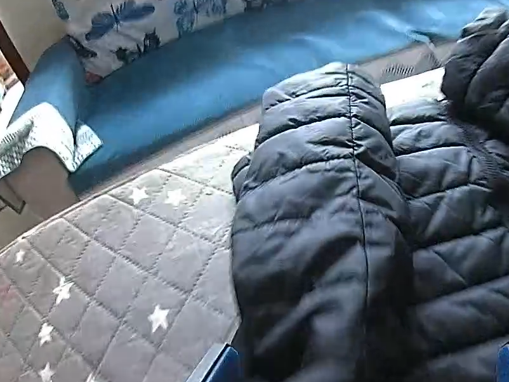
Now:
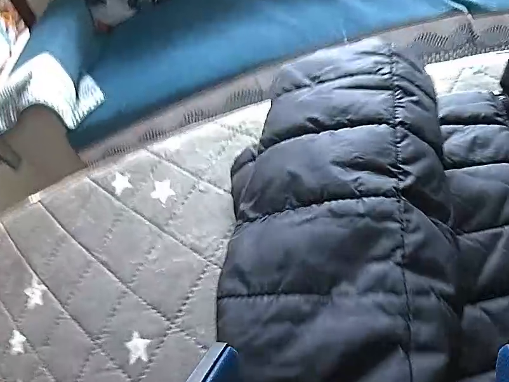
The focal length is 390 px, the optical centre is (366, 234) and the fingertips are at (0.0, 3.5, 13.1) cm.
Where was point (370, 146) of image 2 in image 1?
[333, 130]
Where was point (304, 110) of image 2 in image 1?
[287, 114]
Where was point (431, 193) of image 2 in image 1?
[380, 159]
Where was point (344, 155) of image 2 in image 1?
[316, 137]
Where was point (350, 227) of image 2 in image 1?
[321, 178]
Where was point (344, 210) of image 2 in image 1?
[317, 168]
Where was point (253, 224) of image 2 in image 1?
[254, 190]
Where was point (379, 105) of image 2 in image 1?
[339, 105]
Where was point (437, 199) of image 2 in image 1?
[384, 164]
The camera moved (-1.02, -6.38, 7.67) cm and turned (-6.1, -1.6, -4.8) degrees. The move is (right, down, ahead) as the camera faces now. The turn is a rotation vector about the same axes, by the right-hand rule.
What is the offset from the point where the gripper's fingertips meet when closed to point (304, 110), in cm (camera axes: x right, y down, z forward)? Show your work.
Match in image 1: (287, 114)
Lens distortion: too large to triangulate
Estimated depth ≈ 21.1 cm
Right of the camera ≈ -3.5 cm
Down from the camera ≈ -7.0 cm
From the fingertips = (right, down, depth) − fingertips = (-3.5, -7.0, 21.1) − (0.0, 3.5, 13.1) = (-3.5, -10.5, 8.0) cm
Between the fingers? no
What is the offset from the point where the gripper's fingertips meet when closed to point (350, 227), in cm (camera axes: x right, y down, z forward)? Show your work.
Match in image 1: (321, 178)
Lens distortion: small
With the camera's turn undone = (321, 178) rotated by (6.1, 1.6, 4.8) degrees = (338, 132)
Disparity in y = 132 − 227 = -95 px
Pixels from centre = 132 − 234 = -102 px
Depth = (focal length × move down − pixels from centre × move ahead) / disparity = (390 × (-6.38) − (-102) × 7.67) / (-95) = (-2488.2 − (-782.34)) / (-95) = -1705.86 / (-95) = 18.0 cm
Right of the camera = (x − centre x) × depth / focal length = (350 − 366) × 18.0 / 390 = -0.7 cm
Down from the camera = (y − centre y) × depth / focal length = (227 − 234) × 18.0 / 390 = -0.3 cm
From the fingertips = (right, down, depth) − fingertips = (-0.7, -0.3, 18.0) − (0.0, 3.5, 13.1) = (-0.7, -3.8, 4.9) cm
Between the fingers? no
